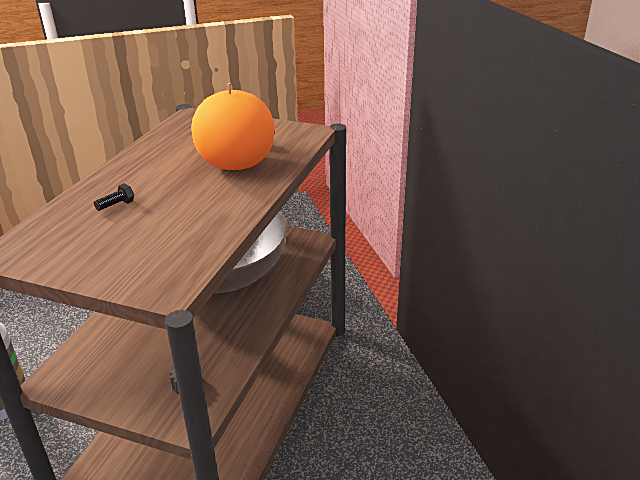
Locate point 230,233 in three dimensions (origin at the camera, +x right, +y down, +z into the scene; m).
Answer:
(-0.075, -0.005, 0.535)

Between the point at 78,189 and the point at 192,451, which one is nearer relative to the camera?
the point at 192,451

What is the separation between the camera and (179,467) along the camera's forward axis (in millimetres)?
683

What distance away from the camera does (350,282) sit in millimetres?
971

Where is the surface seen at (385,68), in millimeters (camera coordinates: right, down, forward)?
(182, -476, 1785)

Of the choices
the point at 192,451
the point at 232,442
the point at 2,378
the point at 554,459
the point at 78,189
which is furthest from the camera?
the point at 554,459

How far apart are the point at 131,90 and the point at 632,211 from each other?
2.598 ft

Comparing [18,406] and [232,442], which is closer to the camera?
[18,406]

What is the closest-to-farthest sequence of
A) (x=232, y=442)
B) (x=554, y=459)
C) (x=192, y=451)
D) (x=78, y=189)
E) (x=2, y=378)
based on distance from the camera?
(x=192, y=451), (x=2, y=378), (x=78, y=189), (x=232, y=442), (x=554, y=459)

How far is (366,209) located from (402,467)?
1503 mm

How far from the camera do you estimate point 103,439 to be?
716 mm

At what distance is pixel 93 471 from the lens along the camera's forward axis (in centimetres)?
68.1

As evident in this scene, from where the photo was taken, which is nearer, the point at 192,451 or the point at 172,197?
the point at 192,451

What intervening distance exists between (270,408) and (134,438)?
226 mm

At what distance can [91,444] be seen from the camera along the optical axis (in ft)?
2.33

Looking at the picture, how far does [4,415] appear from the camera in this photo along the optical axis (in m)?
0.76

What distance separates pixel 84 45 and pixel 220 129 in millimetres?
565

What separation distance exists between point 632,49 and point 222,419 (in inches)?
127.17

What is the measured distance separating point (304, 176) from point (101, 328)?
258 mm

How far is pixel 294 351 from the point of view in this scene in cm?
82.9

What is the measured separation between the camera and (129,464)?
0.69 meters

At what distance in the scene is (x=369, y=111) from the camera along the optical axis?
196.1 centimetres

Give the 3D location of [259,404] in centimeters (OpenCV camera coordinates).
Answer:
(-7.1, 19.3, 75.5)
